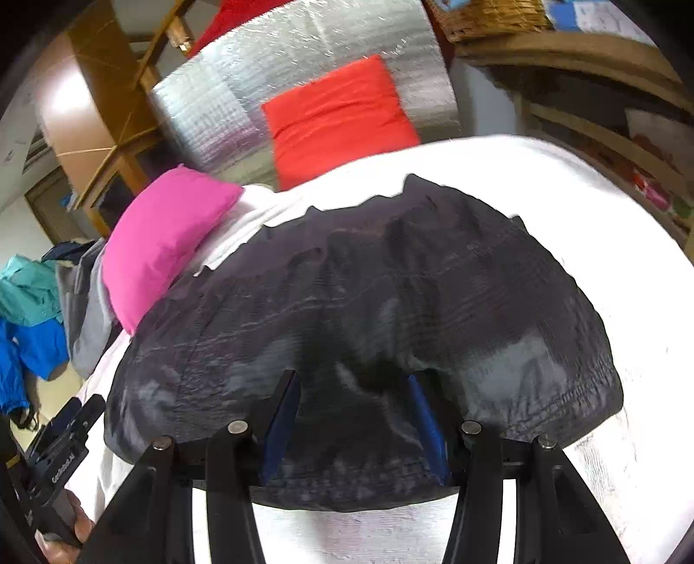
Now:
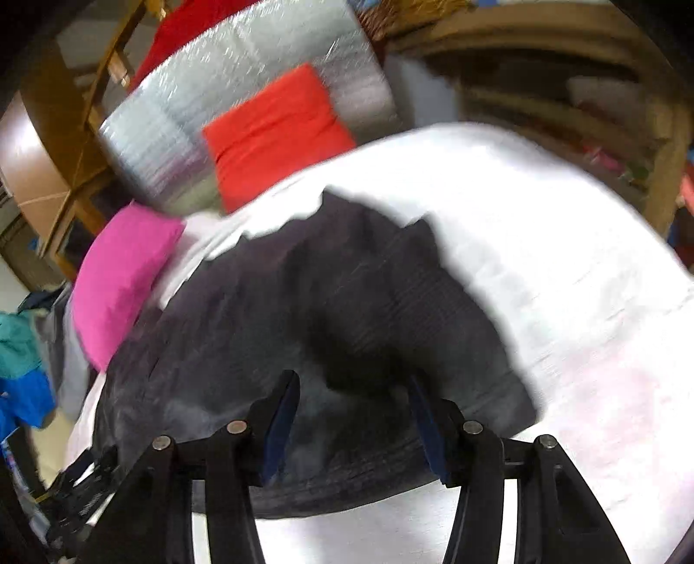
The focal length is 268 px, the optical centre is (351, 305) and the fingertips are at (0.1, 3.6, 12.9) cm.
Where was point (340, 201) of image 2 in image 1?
[432, 185]
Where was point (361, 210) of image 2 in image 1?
[460, 195]
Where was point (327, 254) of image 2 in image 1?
[431, 230]
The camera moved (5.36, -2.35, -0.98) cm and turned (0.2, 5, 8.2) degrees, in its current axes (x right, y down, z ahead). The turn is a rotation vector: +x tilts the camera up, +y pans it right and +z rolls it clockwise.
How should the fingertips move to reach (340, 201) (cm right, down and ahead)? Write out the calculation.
Match in image 1: (432, 185)
Lens distortion: too large to triangulate
Depth: about 26.7 cm
Right of the camera: about -1.2 cm
Down from the camera: about -10.9 cm
Offset = (right, down, depth) - fingertips = (-1.2, -10.9, 26.7) - (0.1, 3.6, 12.9) = (-1.3, -14.5, 13.8) cm
Would closing now pinch that exact spot? no
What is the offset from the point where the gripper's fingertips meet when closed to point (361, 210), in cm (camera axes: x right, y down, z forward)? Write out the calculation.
Match in image 1: (460, 195)
Lens distortion: too large to triangulate
Depth: about 22.9 cm
Right of the camera: about 0.9 cm
Down from the camera: about -8.5 cm
Offset = (right, down, depth) - fingertips = (0.9, -8.5, 22.9) - (0.1, 3.6, 12.9) = (0.8, -12.1, 10.0) cm
Would closing now pinch that exact spot? no
